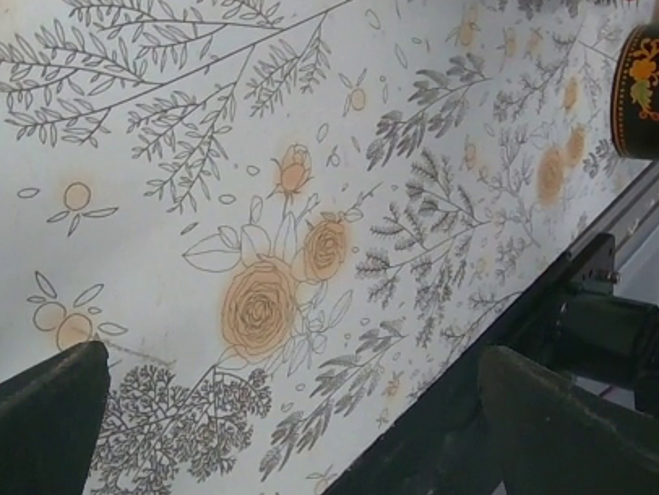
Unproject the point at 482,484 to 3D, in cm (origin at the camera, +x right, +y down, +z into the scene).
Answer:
(10.5, 16.2, 43.2)

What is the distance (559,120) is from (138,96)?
31.2 cm

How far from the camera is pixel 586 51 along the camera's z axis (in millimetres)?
439

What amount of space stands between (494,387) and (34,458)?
0.094m

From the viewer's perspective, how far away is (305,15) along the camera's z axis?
243mm

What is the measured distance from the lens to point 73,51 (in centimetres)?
17.9

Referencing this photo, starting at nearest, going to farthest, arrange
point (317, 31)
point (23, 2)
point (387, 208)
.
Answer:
point (23, 2), point (317, 31), point (387, 208)

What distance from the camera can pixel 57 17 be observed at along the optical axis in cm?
17.4

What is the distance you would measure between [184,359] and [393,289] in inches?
4.93

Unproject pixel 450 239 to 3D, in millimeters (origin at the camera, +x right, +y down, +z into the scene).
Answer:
(65, -4, 347)

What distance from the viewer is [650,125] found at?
47.4 centimetres

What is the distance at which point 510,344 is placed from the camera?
421mm

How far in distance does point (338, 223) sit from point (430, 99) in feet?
0.275

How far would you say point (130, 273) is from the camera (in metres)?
0.203

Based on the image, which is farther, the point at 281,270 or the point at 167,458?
the point at 281,270

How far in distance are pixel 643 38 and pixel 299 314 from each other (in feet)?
1.209

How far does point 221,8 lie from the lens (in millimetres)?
214

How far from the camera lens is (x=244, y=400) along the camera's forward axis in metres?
0.250

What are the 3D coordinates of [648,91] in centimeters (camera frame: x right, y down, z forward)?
(22.6, -11.0, 46.6)

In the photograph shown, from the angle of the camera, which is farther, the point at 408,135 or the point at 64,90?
the point at 408,135

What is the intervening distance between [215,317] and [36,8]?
115 mm

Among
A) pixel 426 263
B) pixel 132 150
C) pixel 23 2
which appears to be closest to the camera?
pixel 23 2

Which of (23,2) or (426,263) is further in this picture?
(426,263)
